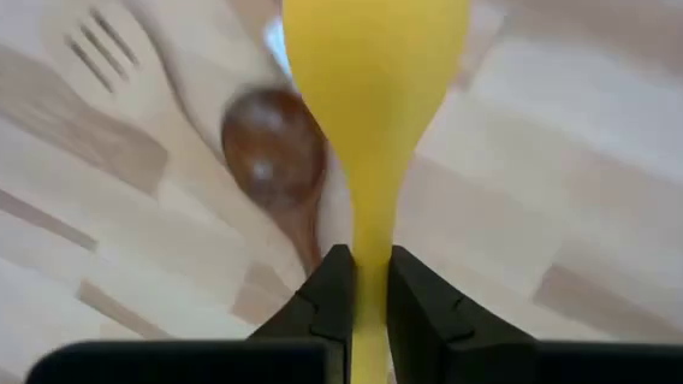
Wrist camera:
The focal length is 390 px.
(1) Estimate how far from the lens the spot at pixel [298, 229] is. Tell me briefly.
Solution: It's 225 mm away.
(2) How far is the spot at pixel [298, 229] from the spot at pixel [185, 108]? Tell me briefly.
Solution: The distance is about 101 mm.
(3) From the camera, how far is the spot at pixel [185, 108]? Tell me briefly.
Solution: Close to 236 mm.
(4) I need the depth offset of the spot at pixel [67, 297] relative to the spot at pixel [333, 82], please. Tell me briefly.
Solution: By about 173 mm.
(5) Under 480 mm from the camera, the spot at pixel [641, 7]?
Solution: yes
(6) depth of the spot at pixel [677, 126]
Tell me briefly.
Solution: Close to 201 mm.
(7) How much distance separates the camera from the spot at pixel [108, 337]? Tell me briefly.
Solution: Looks like 254 mm.
